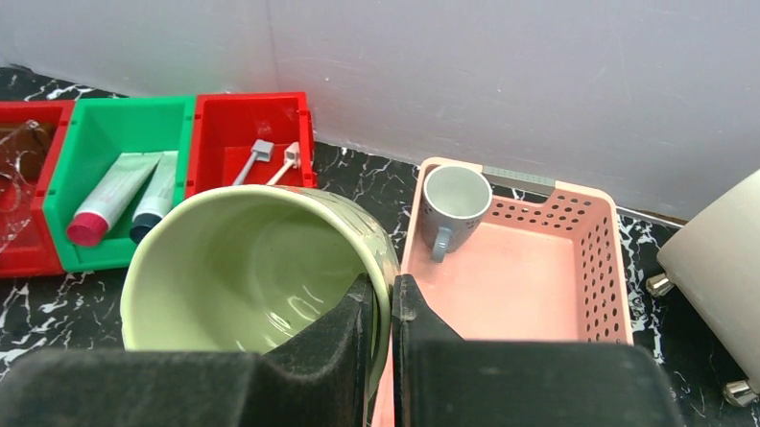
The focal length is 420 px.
Query: Is the pale green mug within 3 centimeters of the gripper's line of approach?
Result: No.
Query: In which direction and by how much should the end effector translate sideways to align with the small white tube at [106, 201]? Answer in centimeters.
Result: left: 28.5
Query: How far is the pink basket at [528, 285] laterally from where the fingertips are? Answer in centimeters.
Result: right: 14.8
Query: Estimate how much forward motion is left before the fingertips draw even with the small white tube at [106, 201]. Answer in centimeters. Leave out the unit.
Result: 20.7
Query: What is the forward (approach-axis) distance from the jaw tips to the pale green mug? Answer in centimeters. Leave out the unit.
Result: 2.6
